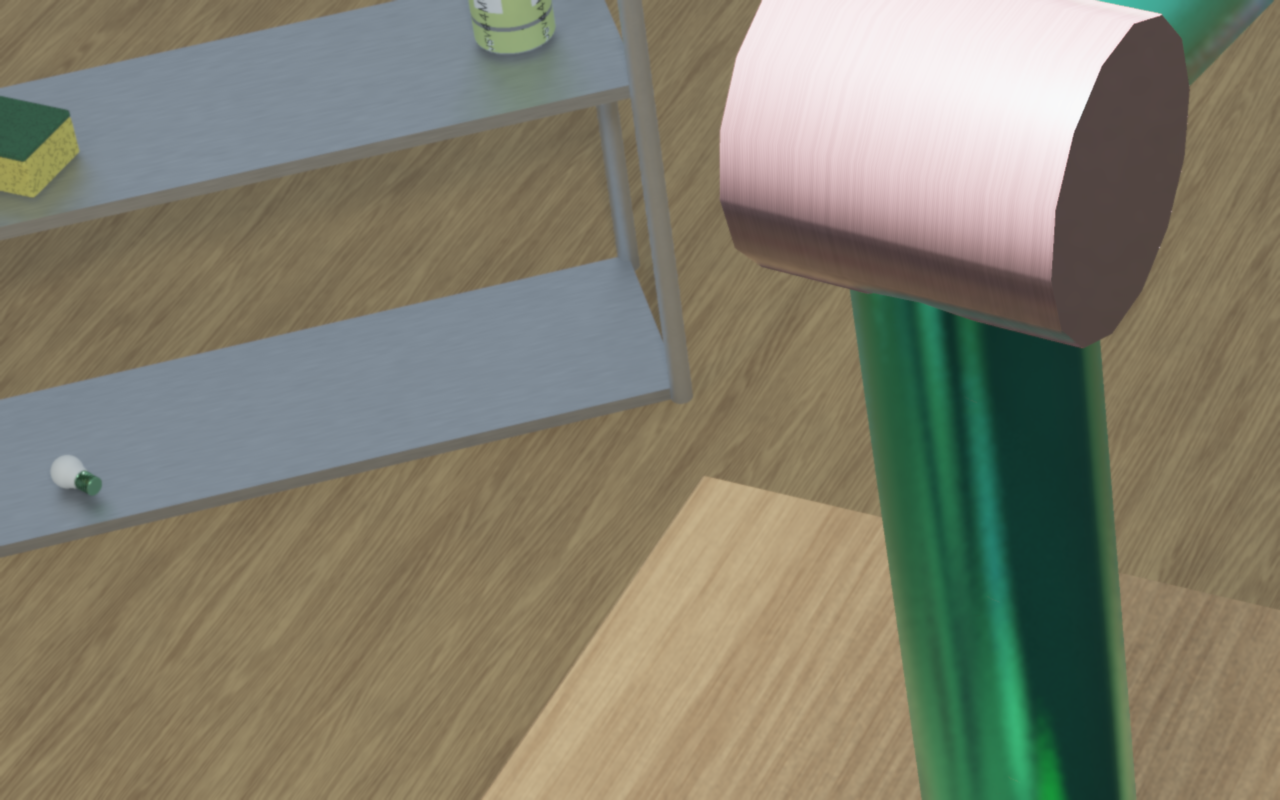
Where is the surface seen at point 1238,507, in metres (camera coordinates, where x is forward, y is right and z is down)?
(2.832, 0.475, 0.085)

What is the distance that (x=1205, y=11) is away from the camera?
1.138m

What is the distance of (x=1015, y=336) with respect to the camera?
1.035 meters

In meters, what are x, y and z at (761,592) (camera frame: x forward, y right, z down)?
(1.739, 0.059, 0.094)

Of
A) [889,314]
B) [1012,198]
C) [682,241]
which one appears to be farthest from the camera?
[682,241]

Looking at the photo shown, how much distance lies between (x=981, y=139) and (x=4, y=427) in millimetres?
2188

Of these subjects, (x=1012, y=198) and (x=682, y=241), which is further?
(x=682, y=241)

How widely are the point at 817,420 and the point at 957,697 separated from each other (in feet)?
6.005

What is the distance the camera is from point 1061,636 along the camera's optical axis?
1123 mm

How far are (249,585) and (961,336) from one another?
75.17 inches

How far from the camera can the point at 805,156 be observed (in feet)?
3.288

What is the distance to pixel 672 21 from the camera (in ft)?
11.378

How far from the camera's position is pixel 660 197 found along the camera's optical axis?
9.437ft

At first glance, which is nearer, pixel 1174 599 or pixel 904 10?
pixel 904 10

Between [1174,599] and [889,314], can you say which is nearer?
[889,314]

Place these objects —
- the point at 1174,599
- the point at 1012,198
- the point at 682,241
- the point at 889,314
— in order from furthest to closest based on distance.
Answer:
the point at 682,241
the point at 1174,599
the point at 889,314
the point at 1012,198

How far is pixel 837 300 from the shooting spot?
3.097m

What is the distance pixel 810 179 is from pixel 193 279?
2267 millimetres

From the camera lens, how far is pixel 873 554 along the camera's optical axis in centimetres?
175.1

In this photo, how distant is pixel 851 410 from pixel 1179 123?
1943 millimetres

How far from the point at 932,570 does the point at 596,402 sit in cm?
190.1

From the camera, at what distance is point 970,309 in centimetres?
101.0

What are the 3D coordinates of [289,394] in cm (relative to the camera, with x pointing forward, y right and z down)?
(305.9, -30.1, -0.5)
